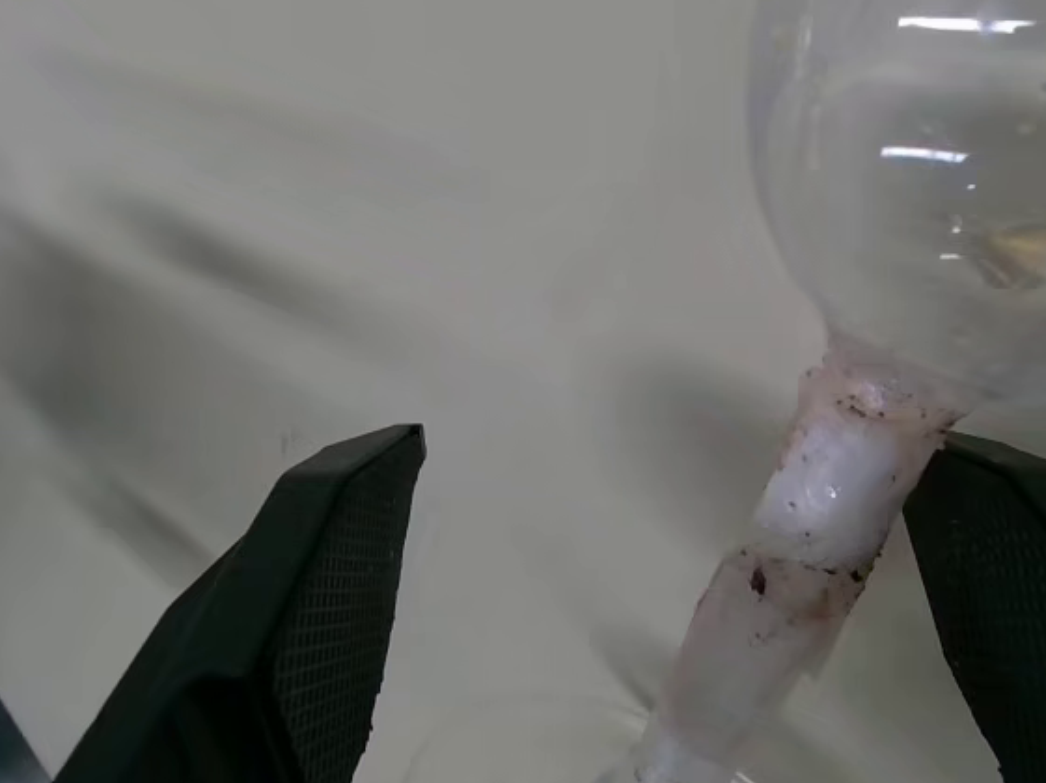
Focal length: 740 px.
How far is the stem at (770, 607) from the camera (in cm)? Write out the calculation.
True size ≈ 1.6 cm
Edge pixels: (712, 576), (834, 643)
Size in pixels = √((834 − 712)² + (643 − 576)²) = 139 px
Depth = focal length × true size / size in pixels = 740 × 1.6 / 139 = 8.5 cm
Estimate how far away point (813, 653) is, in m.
0.085
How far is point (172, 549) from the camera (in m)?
0.241
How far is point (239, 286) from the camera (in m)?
0.221
